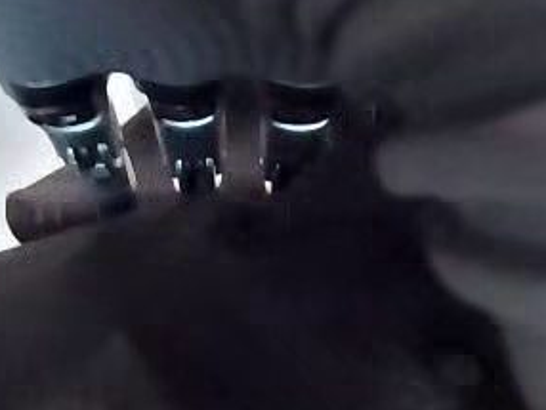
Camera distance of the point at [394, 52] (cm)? 6.8 centimeters.
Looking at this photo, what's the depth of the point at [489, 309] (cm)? 7.3 centimeters.
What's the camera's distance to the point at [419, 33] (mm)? 66 millimeters.
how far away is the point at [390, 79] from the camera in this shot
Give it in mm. 70 millimeters.
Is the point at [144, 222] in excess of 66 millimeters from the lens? Yes.
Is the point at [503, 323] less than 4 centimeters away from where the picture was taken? No.
